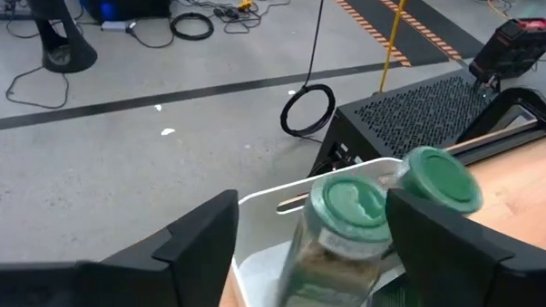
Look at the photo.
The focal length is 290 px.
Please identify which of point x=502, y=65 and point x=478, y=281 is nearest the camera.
point x=478, y=281
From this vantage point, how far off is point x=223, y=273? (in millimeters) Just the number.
90
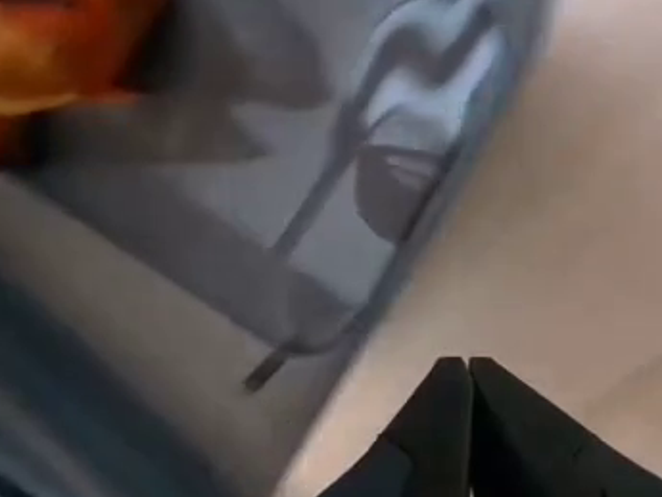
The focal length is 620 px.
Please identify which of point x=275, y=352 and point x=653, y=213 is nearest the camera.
point x=653, y=213
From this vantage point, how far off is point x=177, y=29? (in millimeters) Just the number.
185
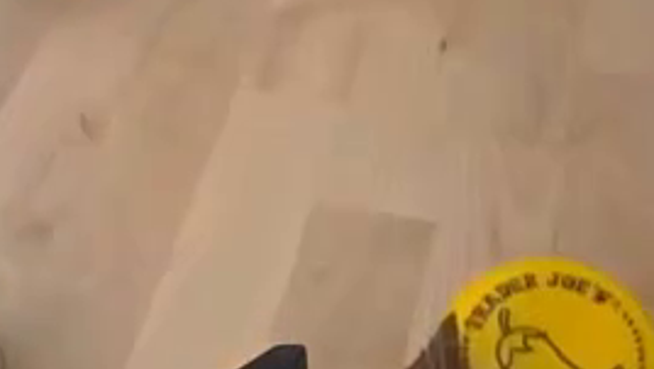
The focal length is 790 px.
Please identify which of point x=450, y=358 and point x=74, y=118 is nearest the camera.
point x=450, y=358
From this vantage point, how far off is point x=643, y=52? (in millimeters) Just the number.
340
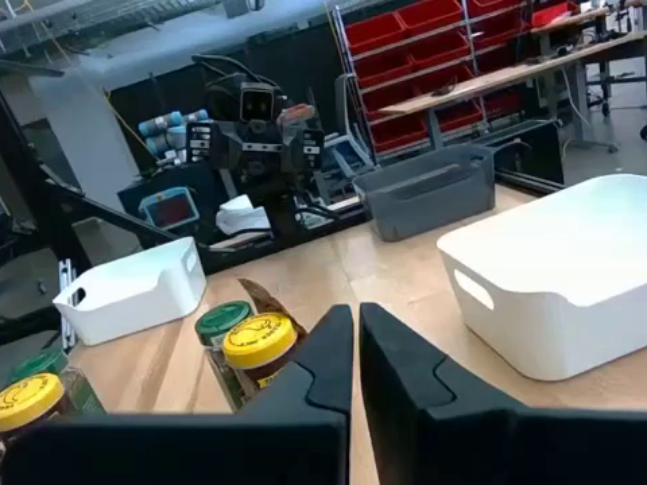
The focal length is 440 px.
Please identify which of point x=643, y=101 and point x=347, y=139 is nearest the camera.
point x=347, y=139
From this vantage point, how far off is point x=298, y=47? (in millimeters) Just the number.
4309
